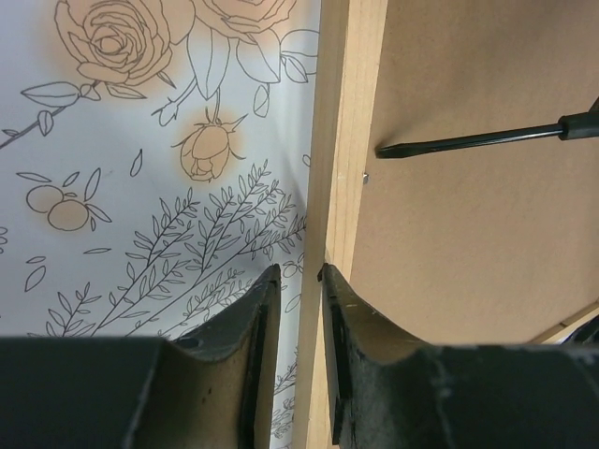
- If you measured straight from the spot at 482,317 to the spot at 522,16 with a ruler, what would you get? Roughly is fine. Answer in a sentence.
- The 3D distance between the spot at 482,317 and the spot at 522,16 comes to 198 mm.
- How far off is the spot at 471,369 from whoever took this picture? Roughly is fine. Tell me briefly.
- The spot at 471,369 is at a depth of 32 mm.
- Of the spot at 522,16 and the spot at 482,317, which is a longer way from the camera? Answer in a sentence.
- Of the spot at 522,16 and the spot at 482,317, the more remote from the camera is the spot at 482,317.
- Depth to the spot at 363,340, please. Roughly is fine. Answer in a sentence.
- Along the camera's viewing axis, the spot at 363,340 is 73 mm out.
